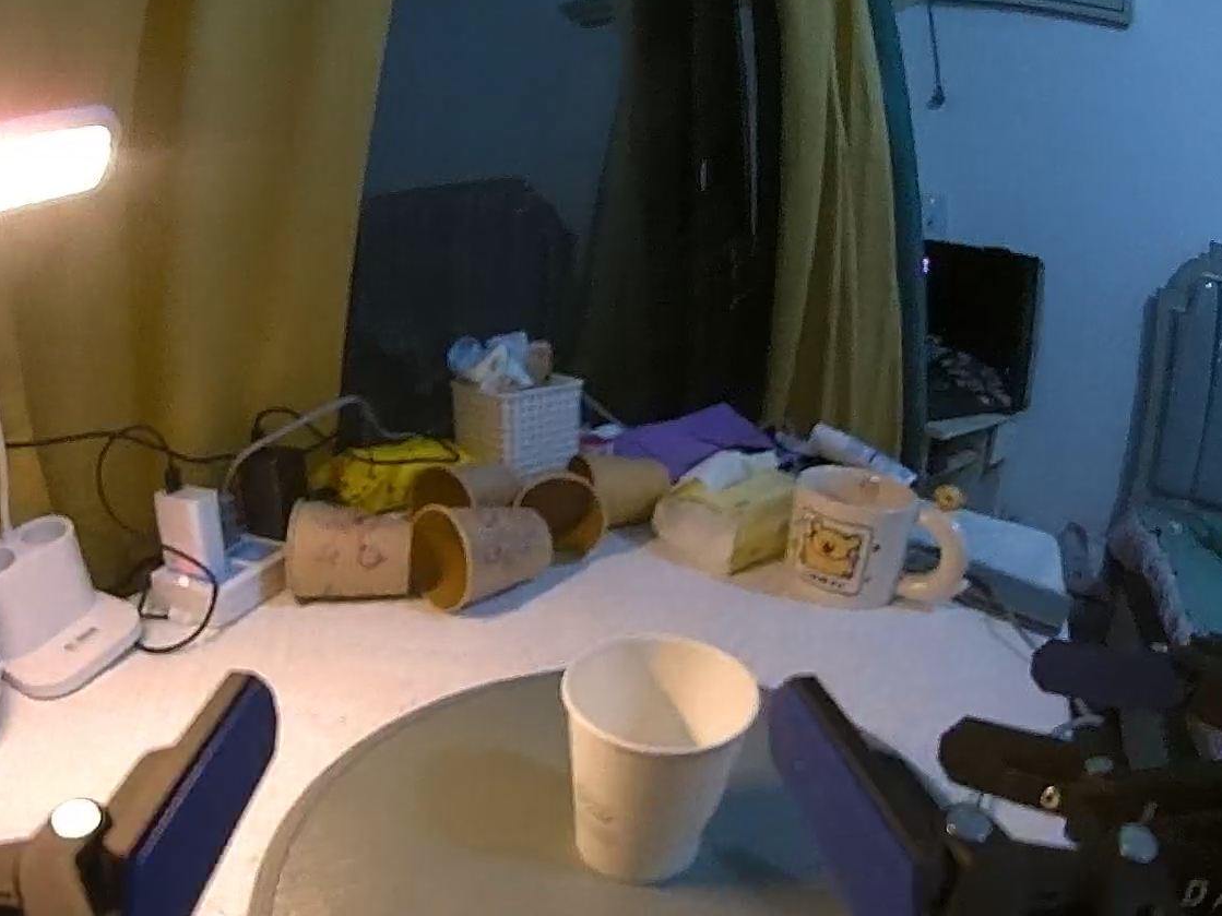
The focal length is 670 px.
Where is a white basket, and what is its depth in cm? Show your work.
Location: (530, 431)
Endpoints: (455, 430), (580, 424)
Apparent span = √((580 − 455)² + (430 − 424)²) = 125 px
Real span ≈ 12.2 cm
Depth = focal length × real span / apparent span = 670 × 12.2 / 125 = 65.4 cm
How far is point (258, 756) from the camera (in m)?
0.102
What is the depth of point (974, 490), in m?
1.490
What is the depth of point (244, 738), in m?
0.097
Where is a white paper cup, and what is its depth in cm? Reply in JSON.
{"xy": [663, 712], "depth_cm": 26.5}
